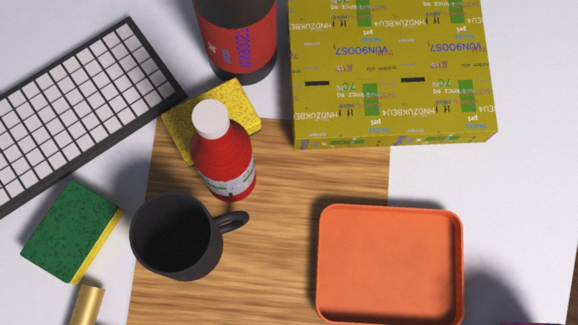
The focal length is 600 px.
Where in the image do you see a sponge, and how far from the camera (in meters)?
[72, 233], 0.668 meters

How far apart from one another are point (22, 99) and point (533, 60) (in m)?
0.637

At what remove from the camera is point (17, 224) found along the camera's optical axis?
0.705 meters

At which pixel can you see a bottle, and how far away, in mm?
(222, 152), 548 mm

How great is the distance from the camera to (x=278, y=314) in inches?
26.89

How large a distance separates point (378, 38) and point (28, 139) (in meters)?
0.434

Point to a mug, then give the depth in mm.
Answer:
[180,235], 699 mm

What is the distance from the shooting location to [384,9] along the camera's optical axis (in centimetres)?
72.7

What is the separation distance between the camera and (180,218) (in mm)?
704

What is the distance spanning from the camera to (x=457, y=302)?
0.680 meters

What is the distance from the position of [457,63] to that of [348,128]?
0.153 m

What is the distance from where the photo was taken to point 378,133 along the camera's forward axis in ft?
2.259

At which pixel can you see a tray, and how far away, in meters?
(389, 266), 0.695 meters

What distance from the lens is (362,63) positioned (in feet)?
2.327

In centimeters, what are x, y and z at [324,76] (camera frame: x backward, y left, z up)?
(-70.4, -4.2, 10.1)

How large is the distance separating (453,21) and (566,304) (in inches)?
14.04

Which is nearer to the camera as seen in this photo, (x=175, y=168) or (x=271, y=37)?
(x=271, y=37)

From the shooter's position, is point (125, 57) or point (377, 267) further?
point (125, 57)

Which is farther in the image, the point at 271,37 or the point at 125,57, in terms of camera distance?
the point at 125,57

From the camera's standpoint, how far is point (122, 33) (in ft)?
2.455

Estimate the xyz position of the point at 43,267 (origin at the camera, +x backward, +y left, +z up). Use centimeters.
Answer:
(-65.9, 26.9, -11.5)
